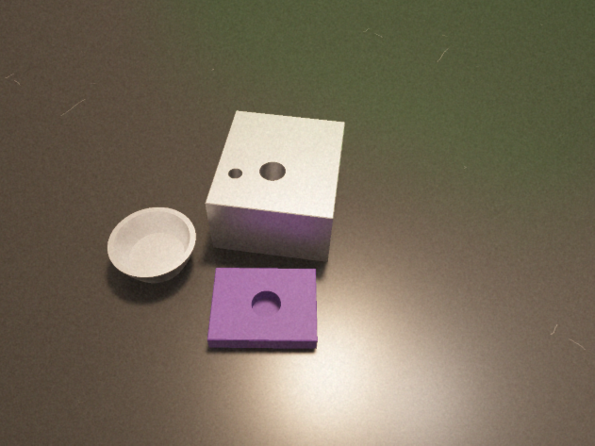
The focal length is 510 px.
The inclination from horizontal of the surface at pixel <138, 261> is 0°.
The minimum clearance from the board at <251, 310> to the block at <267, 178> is 1.3 cm.
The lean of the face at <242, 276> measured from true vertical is 90°.
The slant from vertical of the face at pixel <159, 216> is 19°.
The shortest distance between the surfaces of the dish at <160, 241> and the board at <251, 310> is 1.8 cm.
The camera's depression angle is 52°.
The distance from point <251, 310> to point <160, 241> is 8.5 cm.
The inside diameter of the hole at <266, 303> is 1.8 cm.
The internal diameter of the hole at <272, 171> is 1.7 cm.
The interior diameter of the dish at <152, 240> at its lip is 4.9 cm.
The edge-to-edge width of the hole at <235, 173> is 1.0 cm.
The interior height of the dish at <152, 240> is 1.6 cm.
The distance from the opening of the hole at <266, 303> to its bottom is 0.9 cm.
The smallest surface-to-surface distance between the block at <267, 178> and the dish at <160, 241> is 1.0 cm.
